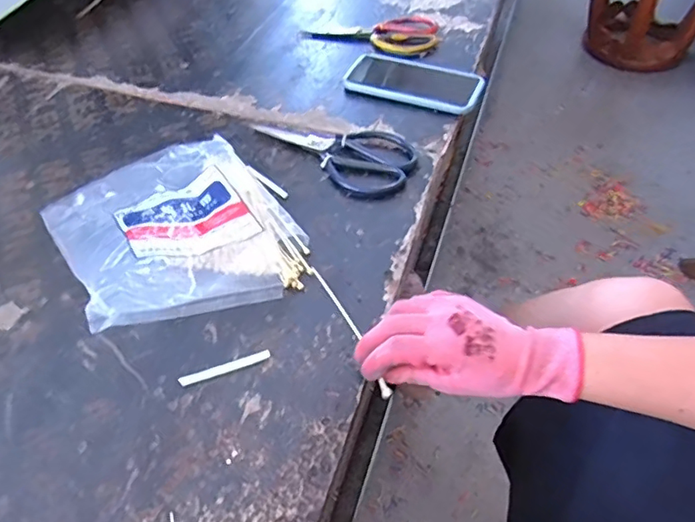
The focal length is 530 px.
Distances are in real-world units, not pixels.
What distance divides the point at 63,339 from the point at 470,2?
0.74 m

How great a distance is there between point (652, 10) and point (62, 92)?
1699 mm

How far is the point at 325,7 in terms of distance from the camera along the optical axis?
2.822ft

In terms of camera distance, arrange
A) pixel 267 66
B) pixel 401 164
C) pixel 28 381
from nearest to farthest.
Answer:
pixel 28 381, pixel 401 164, pixel 267 66

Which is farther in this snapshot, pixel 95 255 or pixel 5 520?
pixel 95 255

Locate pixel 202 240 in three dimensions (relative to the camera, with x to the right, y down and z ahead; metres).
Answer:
(-0.133, -0.019, 0.488)

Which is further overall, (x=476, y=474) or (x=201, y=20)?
(x=476, y=474)

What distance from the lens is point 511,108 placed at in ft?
4.94

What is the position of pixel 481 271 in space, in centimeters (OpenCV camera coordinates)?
(29.7, 2.3, 118.2)

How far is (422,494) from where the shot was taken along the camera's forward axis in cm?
89.7

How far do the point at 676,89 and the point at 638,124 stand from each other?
0.674 ft

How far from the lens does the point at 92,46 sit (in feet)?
2.54

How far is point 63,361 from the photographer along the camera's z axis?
0.45 m

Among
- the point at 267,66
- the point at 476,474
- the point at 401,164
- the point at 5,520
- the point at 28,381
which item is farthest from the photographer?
the point at 476,474

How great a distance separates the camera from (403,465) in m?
0.92

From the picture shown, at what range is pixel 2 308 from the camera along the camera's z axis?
18.97 inches

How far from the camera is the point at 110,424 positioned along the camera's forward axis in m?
0.41

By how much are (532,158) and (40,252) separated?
1187 millimetres

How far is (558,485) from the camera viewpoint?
19.77 inches

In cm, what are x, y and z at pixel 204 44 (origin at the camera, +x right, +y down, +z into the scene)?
(-20.9, -31.4, 77.7)

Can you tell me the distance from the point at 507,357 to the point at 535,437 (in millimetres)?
241

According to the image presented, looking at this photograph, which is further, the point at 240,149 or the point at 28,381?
the point at 240,149

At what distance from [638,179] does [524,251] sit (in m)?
0.38
